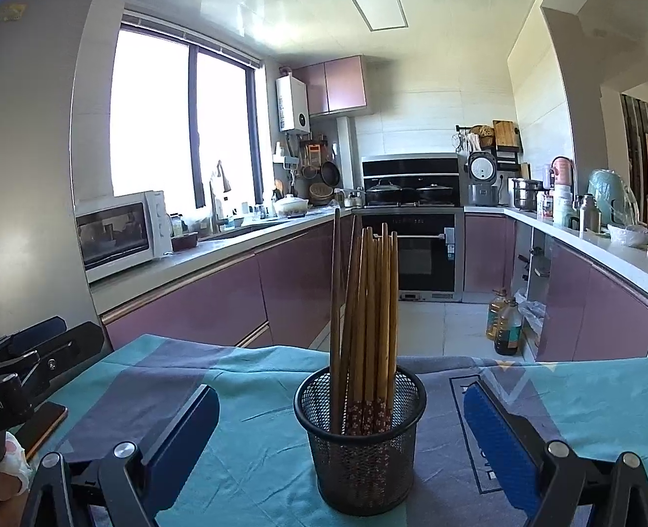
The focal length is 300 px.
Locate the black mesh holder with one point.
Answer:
[359,448]

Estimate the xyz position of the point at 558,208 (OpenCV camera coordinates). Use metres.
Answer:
(1.132, -0.313, 1.146)

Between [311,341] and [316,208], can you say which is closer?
[311,341]

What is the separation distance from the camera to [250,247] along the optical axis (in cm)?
117.8

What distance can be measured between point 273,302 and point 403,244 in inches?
52.51

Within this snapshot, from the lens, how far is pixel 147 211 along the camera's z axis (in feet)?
2.905

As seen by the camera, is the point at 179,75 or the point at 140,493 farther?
the point at 179,75

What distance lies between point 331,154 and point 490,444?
297.8 cm

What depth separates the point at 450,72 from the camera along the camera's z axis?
225.7cm

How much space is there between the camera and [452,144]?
244.5 centimetres

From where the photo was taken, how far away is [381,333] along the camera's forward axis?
215 mm

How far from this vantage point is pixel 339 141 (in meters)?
2.760

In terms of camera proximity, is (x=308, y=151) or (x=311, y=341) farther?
(x=308, y=151)

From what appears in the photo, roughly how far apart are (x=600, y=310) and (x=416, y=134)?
2.353 meters

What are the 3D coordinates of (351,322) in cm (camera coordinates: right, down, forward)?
(2.1, 4.5, 22.6)

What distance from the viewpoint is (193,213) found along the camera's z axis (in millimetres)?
1533

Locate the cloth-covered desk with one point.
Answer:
(584,406)

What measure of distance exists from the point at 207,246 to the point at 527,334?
1667mm

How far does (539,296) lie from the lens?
4.409ft
